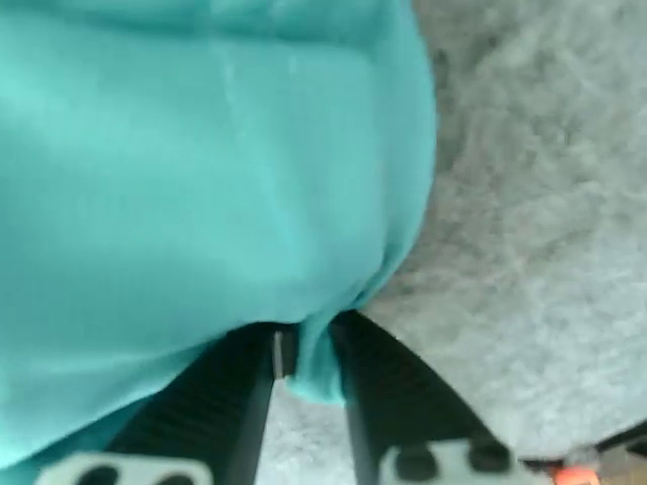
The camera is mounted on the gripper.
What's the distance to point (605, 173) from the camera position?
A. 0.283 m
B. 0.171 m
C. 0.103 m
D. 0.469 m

C.

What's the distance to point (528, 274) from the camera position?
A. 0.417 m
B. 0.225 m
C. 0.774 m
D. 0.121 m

D.

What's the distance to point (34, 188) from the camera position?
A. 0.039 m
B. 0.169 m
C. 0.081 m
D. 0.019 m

C.

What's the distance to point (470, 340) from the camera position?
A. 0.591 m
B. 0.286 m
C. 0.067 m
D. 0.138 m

D.

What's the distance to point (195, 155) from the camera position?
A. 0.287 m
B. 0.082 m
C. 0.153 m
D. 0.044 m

B.

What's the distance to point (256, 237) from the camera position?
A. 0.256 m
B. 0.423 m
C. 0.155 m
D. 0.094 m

D.

